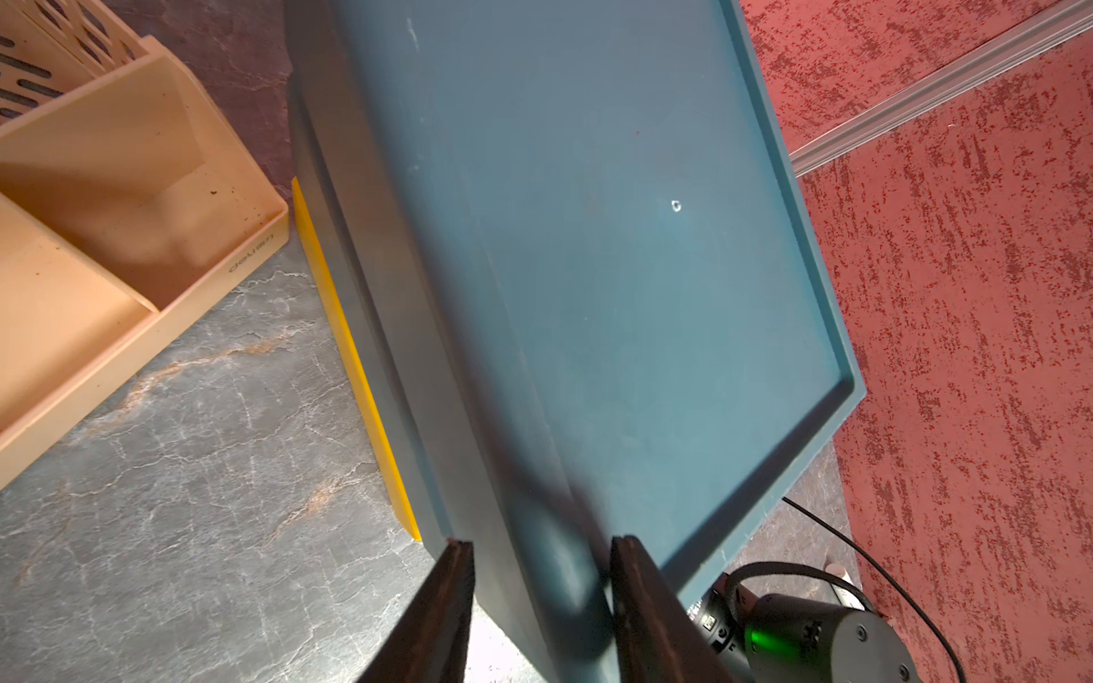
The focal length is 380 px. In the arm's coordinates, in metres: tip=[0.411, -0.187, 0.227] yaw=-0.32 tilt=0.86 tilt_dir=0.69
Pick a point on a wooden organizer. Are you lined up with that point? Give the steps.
Wooden organizer: at (146, 214)
Spot straight below the gripper: (542, 555)
Error right in the image ~ -0.146 m
Error up in the image ~ 0.146 m
Image right, in the arm's axes = (cos(yaw), sin(yaw)) = (cos(-0.32), sin(-0.32)) = (0.949, -0.315)
Image up, in the arm's axes = (-sin(yaw), cos(yaw)) = (0.315, 0.949)
Move = error right * image right + error up * image up = -0.146 * (0.949, -0.315) + 0.146 * (0.315, 0.949) = (-0.093, 0.185) m
New position = tip + move = (0.411, -0.187) + (-0.093, 0.185) = (0.318, -0.002) m
Length of the move = sqrt((-0.093)**2 + 0.185**2) = 0.207 m
Lined up (within 0.02 m)? 0.207 >= 0.02, so no
